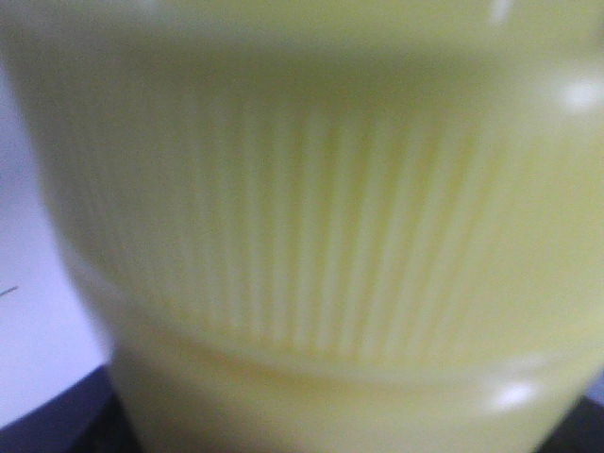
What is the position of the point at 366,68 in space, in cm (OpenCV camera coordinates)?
(1.9, -4.2, 13.3)

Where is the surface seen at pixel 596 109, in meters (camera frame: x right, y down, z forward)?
(0.125, -0.044, 0.197)

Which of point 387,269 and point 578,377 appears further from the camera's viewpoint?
point 578,377

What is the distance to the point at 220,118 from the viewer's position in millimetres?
102

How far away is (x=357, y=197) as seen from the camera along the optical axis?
9.3cm

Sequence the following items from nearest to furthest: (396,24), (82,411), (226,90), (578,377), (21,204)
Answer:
(82,411) → (226,90) → (578,377) → (396,24) → (21,204)

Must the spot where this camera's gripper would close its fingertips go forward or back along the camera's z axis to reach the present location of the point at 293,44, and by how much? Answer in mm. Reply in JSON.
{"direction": "forward", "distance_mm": 25}

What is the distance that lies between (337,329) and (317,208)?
2.3cm

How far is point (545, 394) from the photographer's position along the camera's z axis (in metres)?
0.083

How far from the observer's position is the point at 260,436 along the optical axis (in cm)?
7.1

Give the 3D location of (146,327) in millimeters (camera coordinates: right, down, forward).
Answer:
(-30, 22, 91)

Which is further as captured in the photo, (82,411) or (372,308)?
(372,308)

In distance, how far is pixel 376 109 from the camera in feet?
0.359

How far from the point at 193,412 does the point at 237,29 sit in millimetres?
112

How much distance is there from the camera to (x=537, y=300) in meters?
0.153

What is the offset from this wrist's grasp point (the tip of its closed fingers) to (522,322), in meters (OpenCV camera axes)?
(0.062, -0.001, 0.019)

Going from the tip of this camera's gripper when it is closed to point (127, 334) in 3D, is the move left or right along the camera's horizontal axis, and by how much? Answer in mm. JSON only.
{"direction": "left", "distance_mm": 35}

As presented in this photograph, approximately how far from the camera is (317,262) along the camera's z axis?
89 mm

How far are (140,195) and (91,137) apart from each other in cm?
2.5

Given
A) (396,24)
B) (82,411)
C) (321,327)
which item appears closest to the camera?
(82,411)

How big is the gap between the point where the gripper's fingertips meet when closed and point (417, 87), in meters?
0.074

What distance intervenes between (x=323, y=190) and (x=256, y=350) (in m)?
0.033

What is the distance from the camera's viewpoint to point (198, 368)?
0.277 ft

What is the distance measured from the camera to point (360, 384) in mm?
82

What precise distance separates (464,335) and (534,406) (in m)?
0.034

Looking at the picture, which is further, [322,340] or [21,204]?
[21,204]

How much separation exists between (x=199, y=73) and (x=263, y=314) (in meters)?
0.064
